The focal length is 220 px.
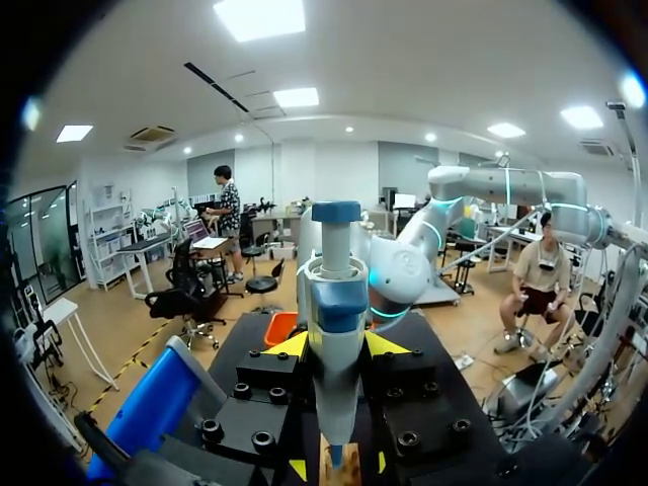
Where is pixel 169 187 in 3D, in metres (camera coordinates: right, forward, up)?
(-4.458, 4.389, 1.777)

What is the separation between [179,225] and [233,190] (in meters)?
0.887

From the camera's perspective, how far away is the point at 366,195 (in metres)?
5.142

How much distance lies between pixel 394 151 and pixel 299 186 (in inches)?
101.06

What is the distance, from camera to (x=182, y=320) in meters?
1.850

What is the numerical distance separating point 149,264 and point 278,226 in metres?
3.172

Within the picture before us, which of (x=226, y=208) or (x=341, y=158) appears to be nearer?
(x=226, y=208)

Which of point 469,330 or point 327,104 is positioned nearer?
point 469,330

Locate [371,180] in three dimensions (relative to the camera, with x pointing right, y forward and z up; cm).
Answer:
(92.3, 505.2, 178.8)

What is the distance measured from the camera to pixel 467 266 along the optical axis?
2.324m

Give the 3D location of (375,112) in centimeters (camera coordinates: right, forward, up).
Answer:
(73.0, 316.0, 247.4)

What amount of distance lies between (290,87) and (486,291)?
12.531ft

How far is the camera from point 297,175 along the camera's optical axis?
4.817 metres

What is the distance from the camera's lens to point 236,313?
82.13 inches

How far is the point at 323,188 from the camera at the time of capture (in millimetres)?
5023

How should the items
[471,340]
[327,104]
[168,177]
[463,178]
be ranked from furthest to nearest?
[168,177]
[327,104]
[471,340]
[463,178]

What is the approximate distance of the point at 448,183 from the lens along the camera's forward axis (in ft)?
1.652

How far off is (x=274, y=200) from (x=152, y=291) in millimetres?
3776

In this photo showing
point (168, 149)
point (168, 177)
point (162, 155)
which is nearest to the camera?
point (168, 149)

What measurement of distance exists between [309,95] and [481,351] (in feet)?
11.520

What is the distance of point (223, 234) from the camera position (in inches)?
100.03

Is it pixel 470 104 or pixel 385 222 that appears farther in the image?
pixel 385 222

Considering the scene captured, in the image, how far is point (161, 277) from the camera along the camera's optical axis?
2.873 meters
